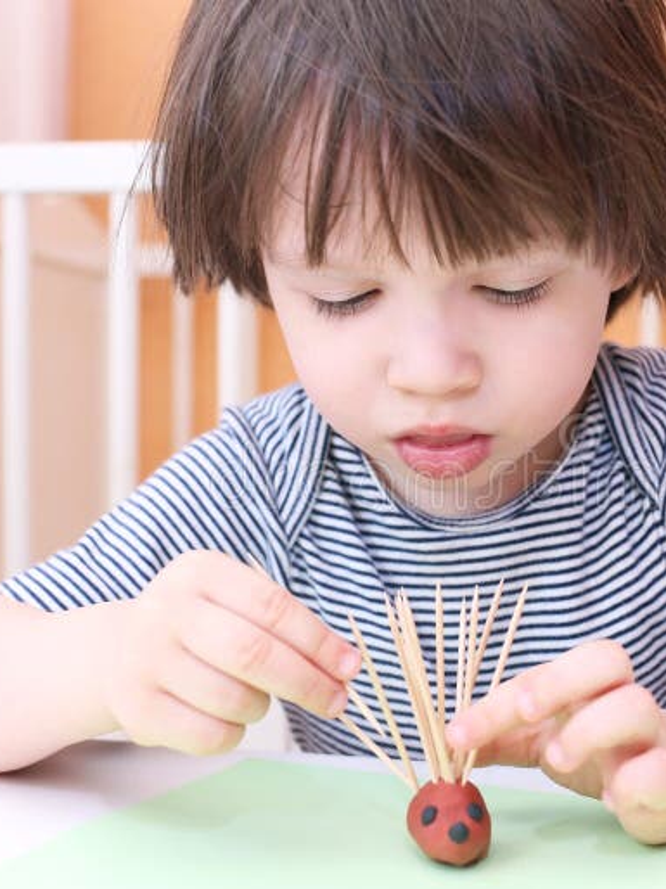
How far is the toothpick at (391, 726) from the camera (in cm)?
43.8
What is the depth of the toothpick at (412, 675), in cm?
43.5
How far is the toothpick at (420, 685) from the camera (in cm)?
43.1
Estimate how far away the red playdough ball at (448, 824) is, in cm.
41.3
